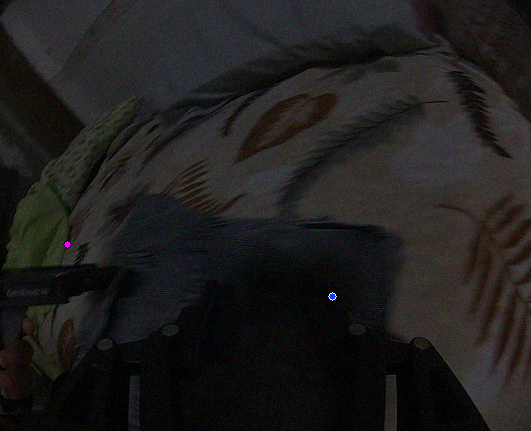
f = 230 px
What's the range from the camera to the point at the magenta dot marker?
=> Approx. 0.434 m.
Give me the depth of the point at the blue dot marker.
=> Approx. 0.108 m.
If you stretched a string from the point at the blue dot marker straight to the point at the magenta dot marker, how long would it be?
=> Approx. 0.645 m.
